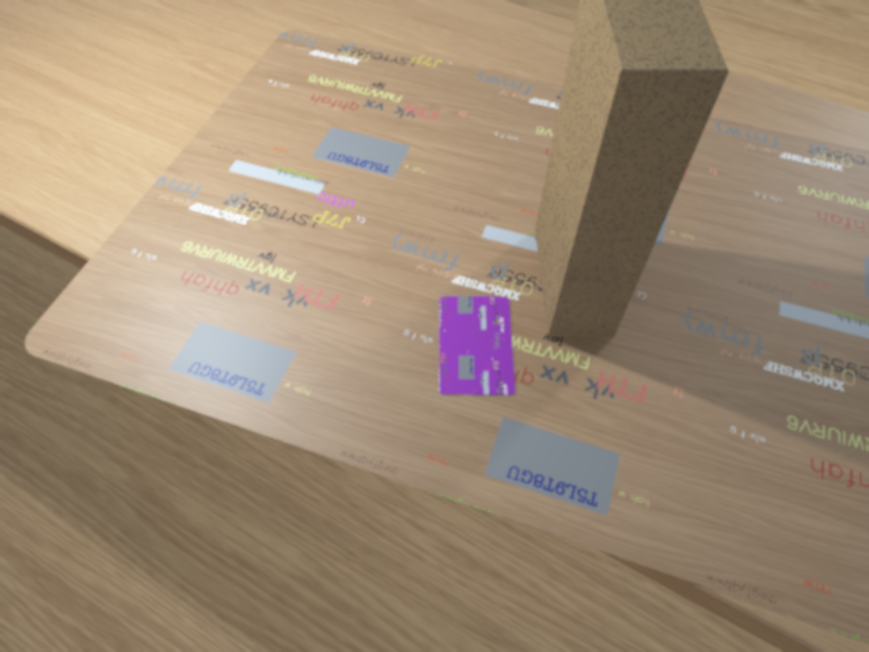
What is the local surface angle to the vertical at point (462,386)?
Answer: About 89°.
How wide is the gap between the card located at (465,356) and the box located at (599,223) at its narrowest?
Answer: About 1 inch.
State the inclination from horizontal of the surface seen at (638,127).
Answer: About 90°.
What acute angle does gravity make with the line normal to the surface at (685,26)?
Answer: About 0°.
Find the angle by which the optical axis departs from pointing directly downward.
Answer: About 34°.
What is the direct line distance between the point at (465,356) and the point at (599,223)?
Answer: About 6 inches.
